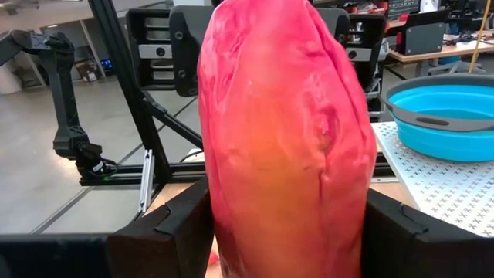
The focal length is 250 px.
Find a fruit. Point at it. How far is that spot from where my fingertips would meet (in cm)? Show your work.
Where the fingertips would meet: pixel (272, 183), depth: about 10.9 cm
Fruit: pixel (285, 132), depth: about 6.7 cm
Ahead = object depth - fingertip depth = 6.7 - 10.9 = -4.2 cm
Right of the fingertips: about 0.0 cm
Down from the fingertips: about -2.1 cm
Straight-line distance = sqrt(ahead^2 + right^2 + down^2) = sqrt((-4.2)^2 + 0.0^2 + (-2.1)^2) = 4.7 cm
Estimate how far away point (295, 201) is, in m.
0.068
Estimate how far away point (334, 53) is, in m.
0.071
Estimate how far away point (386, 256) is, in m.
0.067
